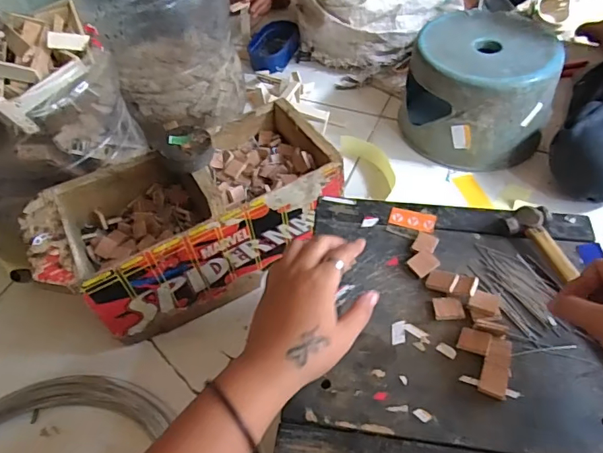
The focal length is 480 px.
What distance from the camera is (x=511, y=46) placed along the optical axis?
2.487ft

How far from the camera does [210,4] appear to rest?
2.302 feet

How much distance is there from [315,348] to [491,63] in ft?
1.948

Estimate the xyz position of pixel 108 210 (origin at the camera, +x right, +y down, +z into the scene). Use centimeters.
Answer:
(-27.0, -2.3, 66.4)

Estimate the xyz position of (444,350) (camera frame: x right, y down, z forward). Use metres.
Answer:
(0.122, 0.106, 0.406)

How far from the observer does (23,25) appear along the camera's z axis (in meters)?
0.593

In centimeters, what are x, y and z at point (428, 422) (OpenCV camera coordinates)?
(9.8, 15.2, 37.2)

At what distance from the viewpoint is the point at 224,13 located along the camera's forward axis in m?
0.751

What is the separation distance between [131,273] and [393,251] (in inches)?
11.50

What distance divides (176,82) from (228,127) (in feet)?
0.498

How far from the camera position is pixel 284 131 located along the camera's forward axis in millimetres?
689

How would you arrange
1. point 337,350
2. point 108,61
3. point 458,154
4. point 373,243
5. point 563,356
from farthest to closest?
point 458,154, point 108,61, point 373,243, point 563,356, point 337,350

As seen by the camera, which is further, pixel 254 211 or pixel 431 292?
pixel 254 211

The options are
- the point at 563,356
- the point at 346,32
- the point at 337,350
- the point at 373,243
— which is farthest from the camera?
the point at 346,32

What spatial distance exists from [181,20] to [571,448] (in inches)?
26.97

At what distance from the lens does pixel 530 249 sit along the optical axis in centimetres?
46.1

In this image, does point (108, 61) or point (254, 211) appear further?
point (108, 61)

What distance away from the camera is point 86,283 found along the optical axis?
512mm

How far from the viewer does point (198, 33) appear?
706mm

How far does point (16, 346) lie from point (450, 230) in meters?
0.588

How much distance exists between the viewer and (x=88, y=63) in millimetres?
592

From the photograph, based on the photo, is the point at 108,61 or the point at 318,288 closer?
the point at 318,288

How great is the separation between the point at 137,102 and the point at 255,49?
37.4cm
